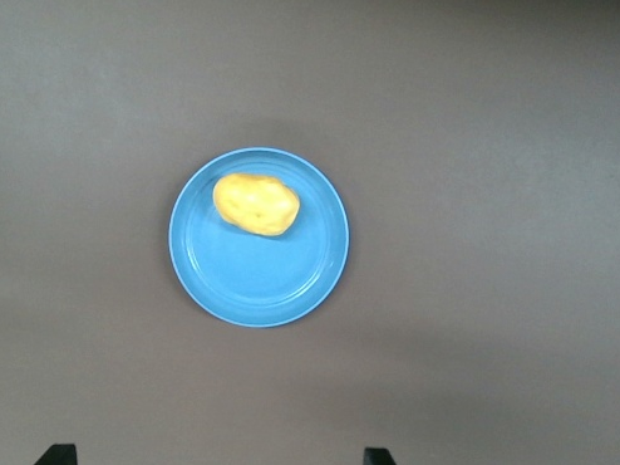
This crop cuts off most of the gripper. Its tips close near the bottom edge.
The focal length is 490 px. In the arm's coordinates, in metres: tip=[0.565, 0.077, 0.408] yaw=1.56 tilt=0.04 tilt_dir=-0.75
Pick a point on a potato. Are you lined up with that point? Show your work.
Potato: at (255, 202)
Going straight down, the gripper lands at: (254, 281)
Gap right in the image ≈ 0.004 m
Gap up in the image ≈ 0.088 m
Image right, in the arm's axes = (cos(yaw), sin(yaw)) = (cos(1.56), sin(1.56)) = (0.011, 1.000)
Image up, in the arm's axes = (-sin(yaw), cos(yaw)) = (-1.000, 0.011)
Move = gap right × image right + gap up × image up = 0.004 × (0.011, 1.000) + 0.088 × (-1.000, 0.011) = (-0.088, 0.005) m
Target = tip + move = (0.565, 0.077) + (-0.088, 0.005) = (0.477, 0.082) m
Length of the move = √((-0.088)² + 0.005²) = 0.088 m
Lined up (within 0.02 m)? 0.088 ≥ 0.02, so no
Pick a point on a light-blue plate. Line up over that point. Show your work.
Light-blue plate: at (251, 279)
Going straight down, the gripper lands at: (254, 281)
Gap right in the image ≈ -0.002 m
Gap up in the image ≈ 0.003 m
Image right, in the arm's axes = (cos(yaw), sin(yaw)) = (cos(1.56), sin(1.56)) = (0.011, 1.000)
Image up, in the arm's axes = (-sin(yaw), cos(yaw)) = (-1.000, 0.011)
Move = gap right × image right + gap up × image up = -0.002 × (0.011, 1.000) + 0.003 × (-1.000, 0.011) = (-0.003, -0.002) m
Target = tip + move = (0.565, 0.077) + (-0.003, -0.002) = (0.562, 0.075) m
Length of the move = √((-0.003)² + (-0.002)²) = 0.004 m
Lined up before moving (within 0.02 m)? 0.004 < 0.02, so yes
